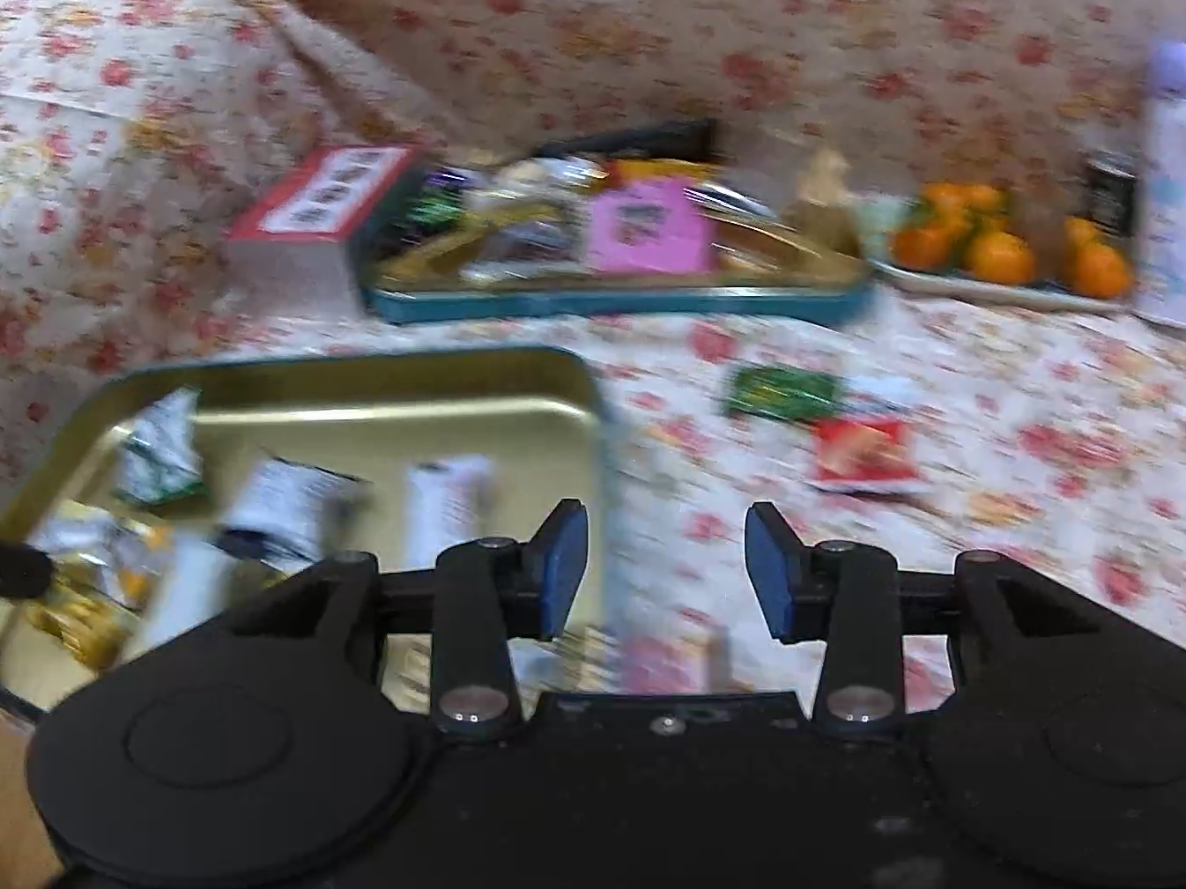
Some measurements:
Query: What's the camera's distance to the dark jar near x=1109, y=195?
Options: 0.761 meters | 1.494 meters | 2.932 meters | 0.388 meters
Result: 0.388 meters
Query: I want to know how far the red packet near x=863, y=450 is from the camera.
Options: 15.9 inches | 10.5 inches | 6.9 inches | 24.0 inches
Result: 10.5 inches
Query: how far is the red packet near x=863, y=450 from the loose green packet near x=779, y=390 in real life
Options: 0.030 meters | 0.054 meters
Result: 0.054 meters
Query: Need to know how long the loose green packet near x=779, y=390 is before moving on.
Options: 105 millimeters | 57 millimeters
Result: 57 millimeters
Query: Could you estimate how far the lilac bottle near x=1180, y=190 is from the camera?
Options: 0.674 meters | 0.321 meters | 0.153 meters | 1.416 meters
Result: 0.321 meters
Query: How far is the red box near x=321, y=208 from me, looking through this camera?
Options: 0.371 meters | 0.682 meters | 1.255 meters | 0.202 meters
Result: 0.371 meters
